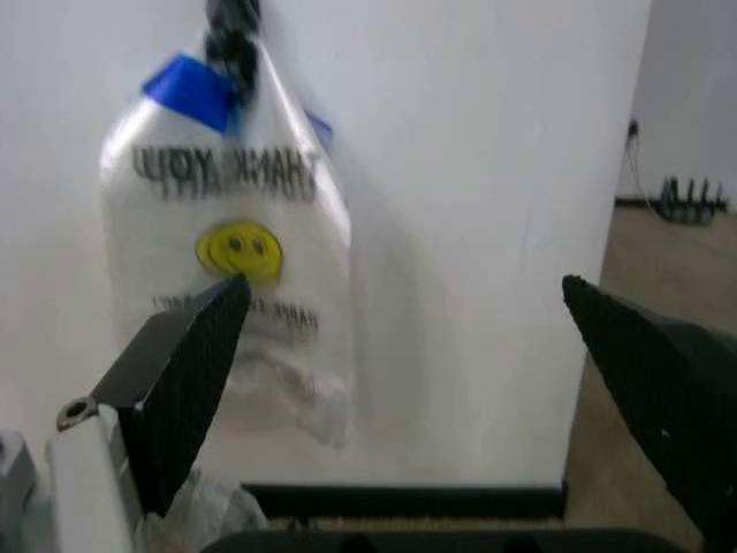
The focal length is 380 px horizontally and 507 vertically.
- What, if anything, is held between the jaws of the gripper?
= Nothing is visibly held between the open jaws.
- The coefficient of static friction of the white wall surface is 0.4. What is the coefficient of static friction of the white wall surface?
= 0.4
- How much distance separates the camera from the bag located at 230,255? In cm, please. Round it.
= 50
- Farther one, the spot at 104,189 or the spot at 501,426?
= spot at 501,426
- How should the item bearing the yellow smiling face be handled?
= Gently, to avoid tearing it.
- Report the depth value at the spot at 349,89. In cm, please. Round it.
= 47
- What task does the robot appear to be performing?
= Possibly approaching a hanging plastic bag.
